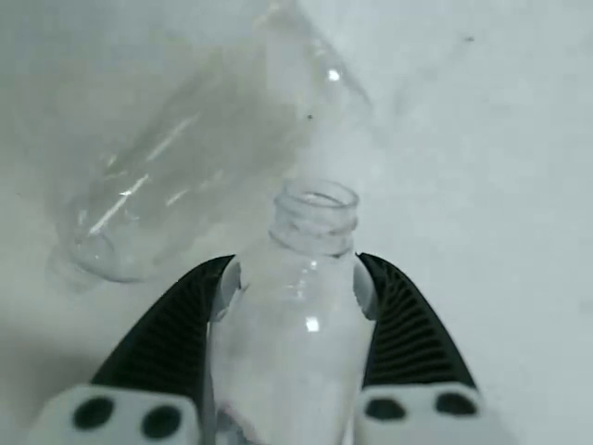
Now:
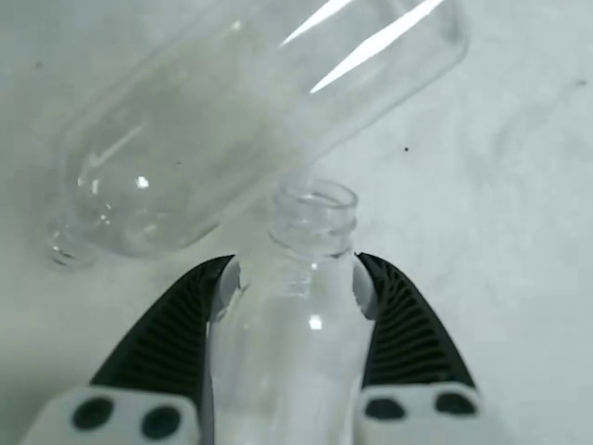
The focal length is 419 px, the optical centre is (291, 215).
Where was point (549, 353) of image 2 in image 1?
[482, 299]
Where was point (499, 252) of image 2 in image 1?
[419, 206]
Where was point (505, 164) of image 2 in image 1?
[412, 122]
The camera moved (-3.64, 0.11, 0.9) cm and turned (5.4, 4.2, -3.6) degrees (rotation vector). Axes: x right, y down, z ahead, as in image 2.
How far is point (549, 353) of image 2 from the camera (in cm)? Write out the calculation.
Match in image 1: (482, 299)
Lens distortion: small
Corrected for the turn = (482, 299) rotated by (-5.4, -4.2, 3.6) degrees = (443, 349)
Parallax in x = 443 - 549 = -106 px
Pixels from centre = 443 - 291 = 152 px
Depth = (focal length * move right - pixels from centre * move ahead) / parallax = (419 * (-3.64) - 152 * 0.9) / (-106) = (-1525.16 - 136.8) / (-106) = -1661.96 / (-106) = 15.7 cm
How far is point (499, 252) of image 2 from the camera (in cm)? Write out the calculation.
Match in image 1: (419, 206)
Lens distortion: small
Corrected for the turn = (419, 206) rotated by (-5.4, -4.2, 3.6) degrees = (386, 252)
Parallax in x = 386 - 499 = -113 px
Pixels from centre = 386 - 291 = 95 px
Depth = (focal length * move right - pixels from centre * move ahead) / parallax = (419 * (-3.64) - 95 * 0.9) / (-113) = (-1525.16 - 85.5) / (-113) = -1610.66 / (-113) = 14.3 cm
